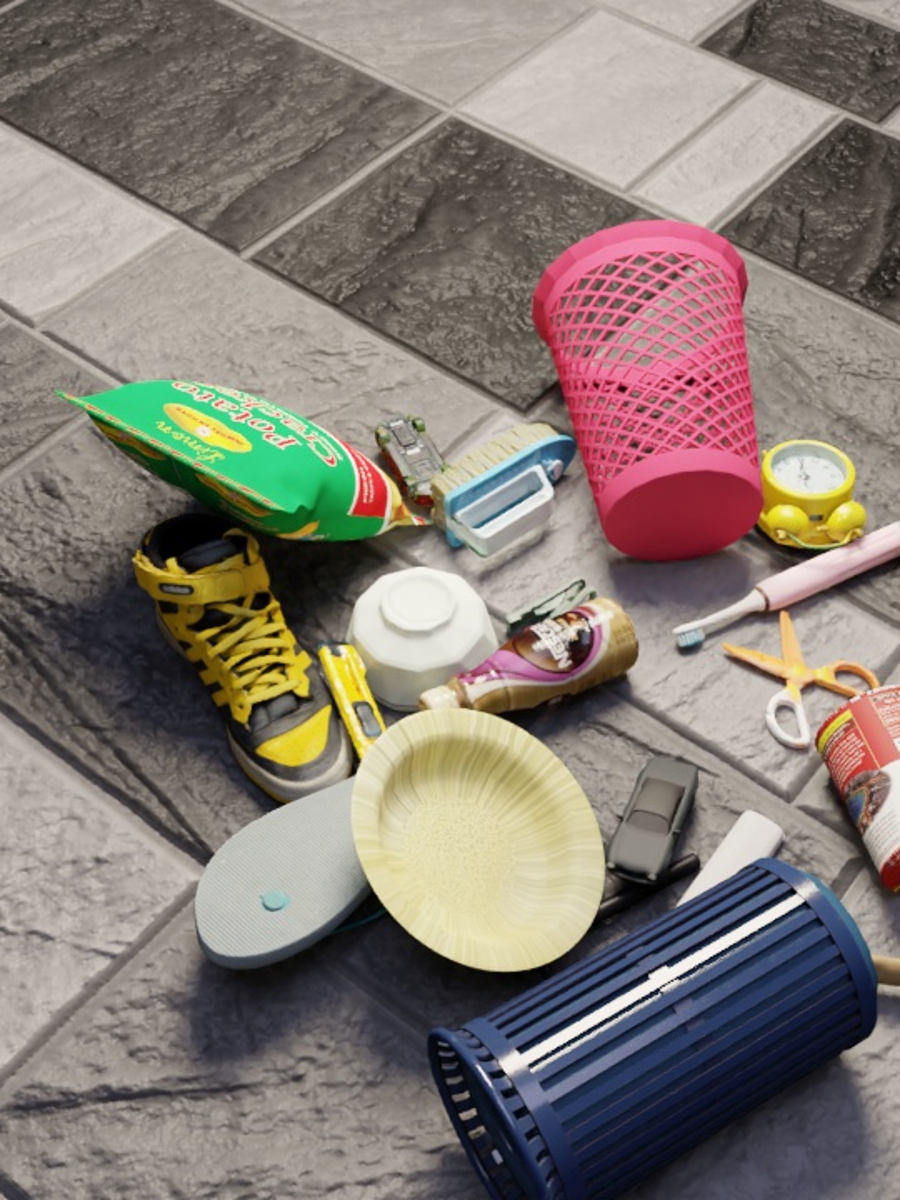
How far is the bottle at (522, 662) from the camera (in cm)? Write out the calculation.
Edges: (422, 708), (630, 618)
True size ≈ 16.7 cm
Apparent size = sqrt((630 - 422)^2 + (708 - 618)^2) = 227 px
Focal length ≈ 1530 px
Depth = focal length * true size / apparent size = 1530 * 16.7 / 227 = 112.6 cm
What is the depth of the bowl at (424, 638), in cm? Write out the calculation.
Edges: (370, 684), (484, 601)
True size ≈ 10.6 cm
Apparent size = sqrt((484 - 370)^2 + (684 - 601)^2) = 141 px
Depth = focal length * true size / apparent size = 1530 * 10.6 / 141 = 115.0 cm
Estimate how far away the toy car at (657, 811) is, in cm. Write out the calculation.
Edges: (681, 759), (628, 880)
True size ≈ 9.1 cm
Apparent size = sqrt((681 - 628)^2 + (880 - 759)^2) = 132 px
Depth = focal length * true size / apparent size = 1530 * 9.1 / 132 = 105.5 cm
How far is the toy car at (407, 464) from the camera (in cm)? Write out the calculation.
Edges: (383, 420), (431, 504)
True size ≈ 8.0 cm
Apparent size = sqrt((431 - 383)^2 + (504 - 420)^2) = 97 px
Depth = focal length * true size / apparent size = 1530 * 8.0 / 97 = 126.2 cm
